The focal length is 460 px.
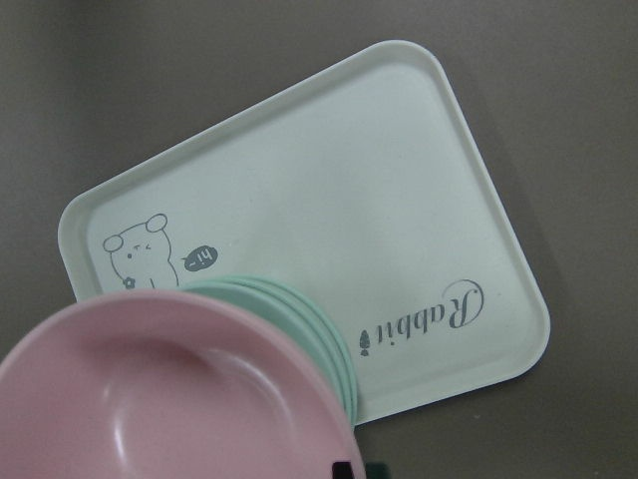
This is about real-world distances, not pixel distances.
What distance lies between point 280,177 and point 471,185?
0.13m

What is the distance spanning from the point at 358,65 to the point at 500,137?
0.10m

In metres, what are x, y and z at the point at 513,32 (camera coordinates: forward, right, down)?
(0.281, 0.118, -0.125)

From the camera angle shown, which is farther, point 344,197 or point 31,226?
point 31,226

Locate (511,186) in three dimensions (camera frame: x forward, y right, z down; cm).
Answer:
(28.2, 11.7, -3.2)

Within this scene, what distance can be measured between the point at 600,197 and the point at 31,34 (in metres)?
0.44

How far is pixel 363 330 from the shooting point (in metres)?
0.30

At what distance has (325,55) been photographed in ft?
1.02

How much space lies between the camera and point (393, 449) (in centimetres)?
30.3

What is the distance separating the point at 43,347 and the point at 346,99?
22.4 cm

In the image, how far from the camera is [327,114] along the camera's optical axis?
0.31m

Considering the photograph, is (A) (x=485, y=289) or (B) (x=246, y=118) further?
(B) (x=246, y=118)

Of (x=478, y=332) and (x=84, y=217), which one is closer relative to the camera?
(x=478, y=332)

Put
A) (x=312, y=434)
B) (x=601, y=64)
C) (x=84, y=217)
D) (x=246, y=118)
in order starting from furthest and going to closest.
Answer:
1. (x=84, y=217)
2. (x=246, y=118)
3. (x=601, y=64)
4. (x=312, y=434)

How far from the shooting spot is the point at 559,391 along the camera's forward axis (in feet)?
0.91

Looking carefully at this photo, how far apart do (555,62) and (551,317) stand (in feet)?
0.50

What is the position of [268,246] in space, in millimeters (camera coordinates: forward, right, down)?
(322, -36, 6)

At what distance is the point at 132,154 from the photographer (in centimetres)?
35.1

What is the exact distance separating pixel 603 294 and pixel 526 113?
11.7 cm

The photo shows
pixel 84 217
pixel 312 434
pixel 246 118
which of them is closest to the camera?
pixel 312 434

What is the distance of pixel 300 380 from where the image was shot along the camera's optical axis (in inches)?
8.65

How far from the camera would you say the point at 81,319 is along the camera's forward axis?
21.4 centimetres

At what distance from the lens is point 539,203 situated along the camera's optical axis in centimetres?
27.9
